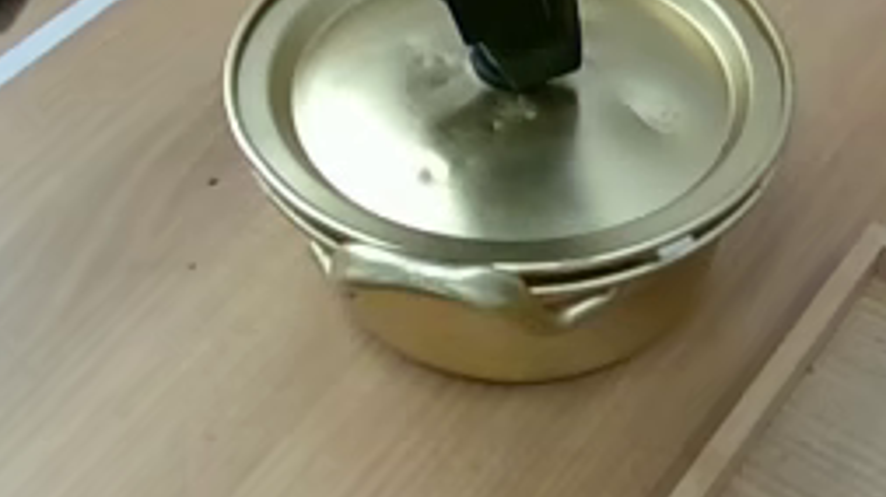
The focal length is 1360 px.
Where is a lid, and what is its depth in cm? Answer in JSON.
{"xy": [369, 124], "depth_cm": 39.6}
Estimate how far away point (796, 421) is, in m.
0.418
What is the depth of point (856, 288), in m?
0.436
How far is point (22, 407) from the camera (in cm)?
41.7
